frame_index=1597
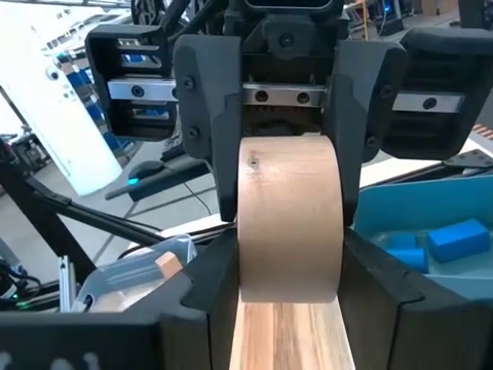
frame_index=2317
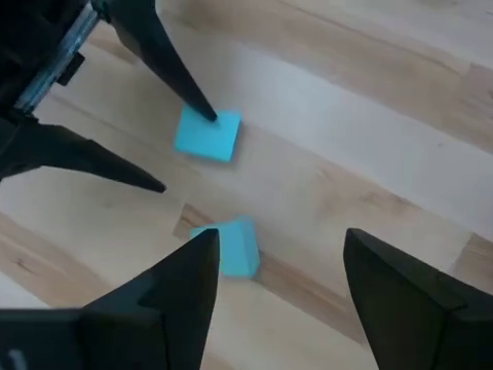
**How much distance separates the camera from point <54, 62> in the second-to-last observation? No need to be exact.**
398 cm

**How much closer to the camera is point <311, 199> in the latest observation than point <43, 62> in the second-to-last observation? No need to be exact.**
370 cm

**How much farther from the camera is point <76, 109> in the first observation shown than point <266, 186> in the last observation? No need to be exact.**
396 cm

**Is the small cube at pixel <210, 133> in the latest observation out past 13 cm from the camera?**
yes

